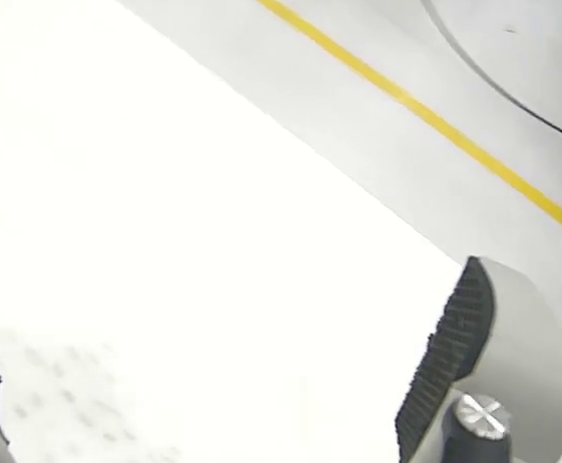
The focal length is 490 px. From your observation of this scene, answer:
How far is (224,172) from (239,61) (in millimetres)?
1469

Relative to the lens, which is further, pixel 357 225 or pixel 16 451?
pixel 357 225

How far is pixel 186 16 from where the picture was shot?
177.1 centimetres

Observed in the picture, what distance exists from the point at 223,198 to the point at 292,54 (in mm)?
1654

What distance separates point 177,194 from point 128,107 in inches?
3.42

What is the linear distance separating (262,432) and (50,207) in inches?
7.38

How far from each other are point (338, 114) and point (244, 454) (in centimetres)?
161.7

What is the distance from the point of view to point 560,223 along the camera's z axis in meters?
1.902

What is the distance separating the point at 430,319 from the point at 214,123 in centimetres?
21.9

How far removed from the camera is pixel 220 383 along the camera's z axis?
0.892 ft

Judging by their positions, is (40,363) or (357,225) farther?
(357,225)

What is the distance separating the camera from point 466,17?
8.956 ft

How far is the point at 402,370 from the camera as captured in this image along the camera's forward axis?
1.087 ft

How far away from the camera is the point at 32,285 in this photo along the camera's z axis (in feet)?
0.844

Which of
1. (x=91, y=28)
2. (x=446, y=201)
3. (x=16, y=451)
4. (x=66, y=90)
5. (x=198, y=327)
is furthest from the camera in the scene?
(x=446, y=201)

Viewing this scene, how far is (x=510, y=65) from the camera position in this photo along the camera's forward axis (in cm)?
259.3

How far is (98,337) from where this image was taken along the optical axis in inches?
10.12

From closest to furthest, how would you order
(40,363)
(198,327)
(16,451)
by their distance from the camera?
(16,451) → (40,363) → (198,327)

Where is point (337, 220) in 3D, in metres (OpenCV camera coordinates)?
(0.045, -0.007, 0.387)

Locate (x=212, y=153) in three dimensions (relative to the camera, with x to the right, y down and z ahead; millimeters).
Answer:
(-48, -58, 375)

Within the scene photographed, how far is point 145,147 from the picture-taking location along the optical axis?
1.152 ft

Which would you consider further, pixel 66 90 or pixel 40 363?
pixel 66 90

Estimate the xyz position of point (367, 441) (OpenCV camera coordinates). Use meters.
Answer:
(0.054, 0.124, 0.291)
